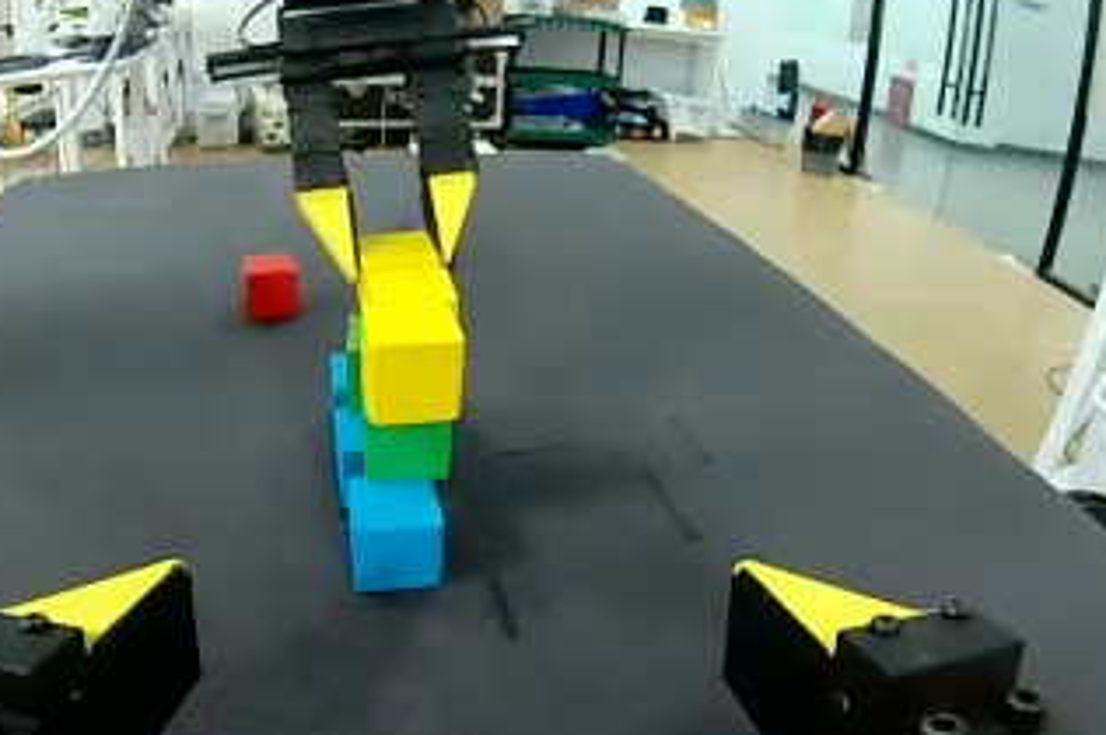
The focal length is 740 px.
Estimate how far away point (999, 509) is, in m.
0.29
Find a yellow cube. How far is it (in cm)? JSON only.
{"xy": [414, 341], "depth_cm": 22.6}
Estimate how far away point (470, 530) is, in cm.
27.7
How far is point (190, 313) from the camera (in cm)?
42.7
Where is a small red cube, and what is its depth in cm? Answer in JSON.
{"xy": [274, 278], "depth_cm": 42.1}
